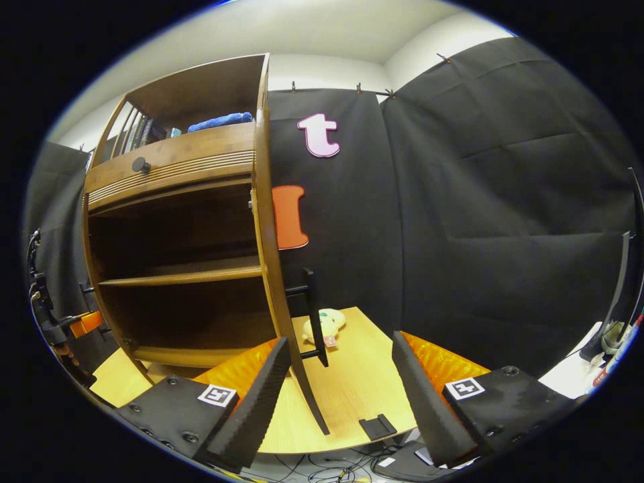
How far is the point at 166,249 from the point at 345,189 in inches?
35.40

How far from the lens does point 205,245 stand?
74.8 cm

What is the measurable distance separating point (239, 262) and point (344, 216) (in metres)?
0.612

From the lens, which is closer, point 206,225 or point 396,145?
point 206,225

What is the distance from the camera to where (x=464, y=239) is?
0.740 meters

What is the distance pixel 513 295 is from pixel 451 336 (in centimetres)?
40.5

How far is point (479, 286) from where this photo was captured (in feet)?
2.182

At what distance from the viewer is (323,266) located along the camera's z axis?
1057mm

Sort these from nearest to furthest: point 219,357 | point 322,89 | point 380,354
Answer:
point 219,357, point 380,354, point 322,89

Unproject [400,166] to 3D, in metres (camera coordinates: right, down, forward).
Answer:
(0.435, -0.483, 1.065)

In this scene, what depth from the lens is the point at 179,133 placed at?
1.977 ft

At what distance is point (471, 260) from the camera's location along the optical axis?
70.9 centimetres

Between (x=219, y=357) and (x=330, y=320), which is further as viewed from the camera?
(x=330, y=320)

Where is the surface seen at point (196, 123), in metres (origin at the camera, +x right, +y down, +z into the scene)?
(-0.590, -0.620, 0.719)

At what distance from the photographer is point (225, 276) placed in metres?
0.443

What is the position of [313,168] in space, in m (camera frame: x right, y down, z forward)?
(-0.045, -0.415, 1.002)

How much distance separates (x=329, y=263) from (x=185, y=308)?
0.757 meters

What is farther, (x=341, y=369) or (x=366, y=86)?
(x=366, y=86)

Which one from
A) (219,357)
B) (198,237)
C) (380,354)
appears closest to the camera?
(219,357)

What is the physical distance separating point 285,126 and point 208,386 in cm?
116.4

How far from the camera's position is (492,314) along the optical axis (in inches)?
23.14

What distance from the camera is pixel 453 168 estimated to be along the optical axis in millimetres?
746

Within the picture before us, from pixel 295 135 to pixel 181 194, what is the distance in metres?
0.753
